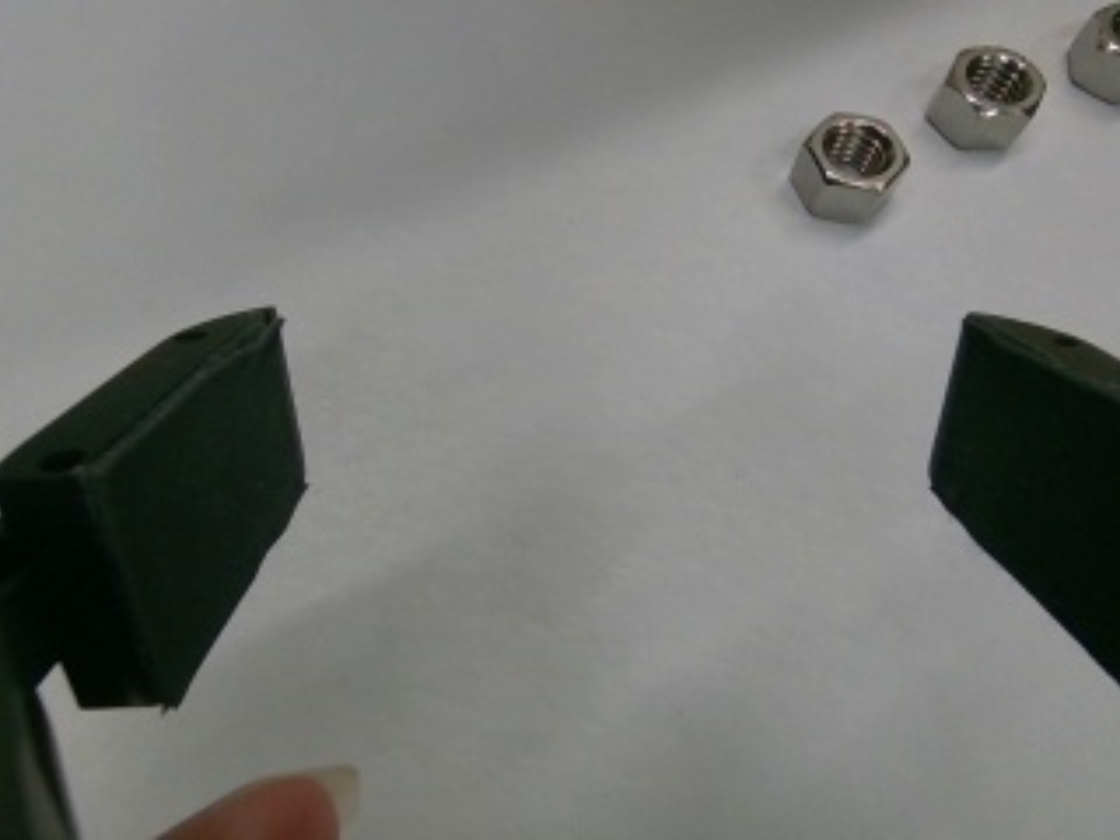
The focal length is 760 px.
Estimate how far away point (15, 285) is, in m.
0.162
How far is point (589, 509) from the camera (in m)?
0.144
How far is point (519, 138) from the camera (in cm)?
18.0
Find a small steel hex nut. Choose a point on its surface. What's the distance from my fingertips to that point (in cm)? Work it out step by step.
Where the fingertips would meet: pixel (607, 387), depth: about 10.8 cm
Small steel hex nut: pixel (988, 96), depth: about 17.7 cm
Forward = object depth - fingertip depth = 17.7 - 10.8 = 6.9 cm
Right of the fingertips: about 9.2 cm
Down from the fingertips: about -7.1 cm
Distance = sqrt(forward^2 + right^2 + down^2) = sqrt(6.9^2 + 9.2^2 + (-7.1)^2) = 13.5 cm
